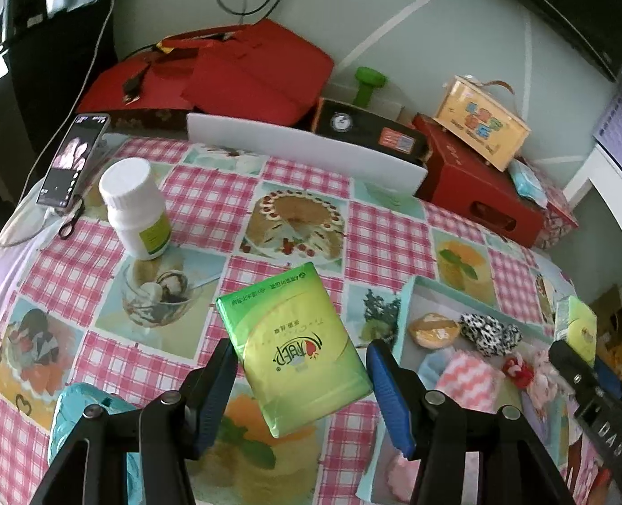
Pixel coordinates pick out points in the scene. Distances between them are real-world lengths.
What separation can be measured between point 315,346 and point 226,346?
36mm

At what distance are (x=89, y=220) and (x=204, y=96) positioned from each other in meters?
0.258

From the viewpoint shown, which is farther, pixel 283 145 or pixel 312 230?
pixel 283 145

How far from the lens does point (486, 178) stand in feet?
1.530

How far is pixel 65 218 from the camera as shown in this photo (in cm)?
25.4

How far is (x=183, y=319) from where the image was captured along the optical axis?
0.753 feet

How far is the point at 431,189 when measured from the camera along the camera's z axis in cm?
47.7

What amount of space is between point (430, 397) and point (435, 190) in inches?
18.35

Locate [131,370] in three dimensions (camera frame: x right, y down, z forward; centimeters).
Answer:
(-15.8, 10.1, 18.8)

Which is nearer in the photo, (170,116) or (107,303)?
(107,303)

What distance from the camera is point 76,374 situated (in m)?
0.166

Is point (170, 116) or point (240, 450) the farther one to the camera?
point (170, 116)

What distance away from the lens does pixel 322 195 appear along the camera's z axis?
359mm

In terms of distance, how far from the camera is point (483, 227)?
1.383 ft

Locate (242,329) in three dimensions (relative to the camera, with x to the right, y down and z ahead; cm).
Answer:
(-2.7, 3.0, 10.3)

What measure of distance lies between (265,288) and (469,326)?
0.793 feet

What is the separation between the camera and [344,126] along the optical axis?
0.385m
